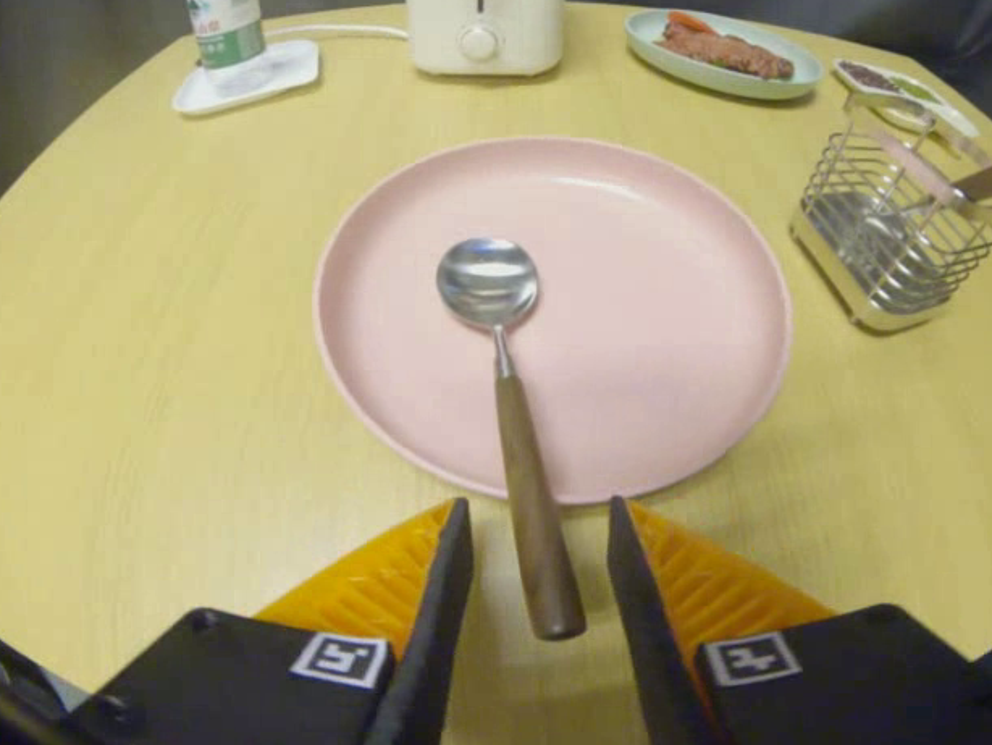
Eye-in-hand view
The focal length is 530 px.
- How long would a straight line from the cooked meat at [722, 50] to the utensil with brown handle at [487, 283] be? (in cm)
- 35.4 cm
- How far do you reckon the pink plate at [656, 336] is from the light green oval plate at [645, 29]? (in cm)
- 43.0 cm
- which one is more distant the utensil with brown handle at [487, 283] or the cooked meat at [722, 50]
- the cooked meat
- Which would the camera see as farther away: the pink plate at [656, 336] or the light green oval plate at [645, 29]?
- the light green oval plate
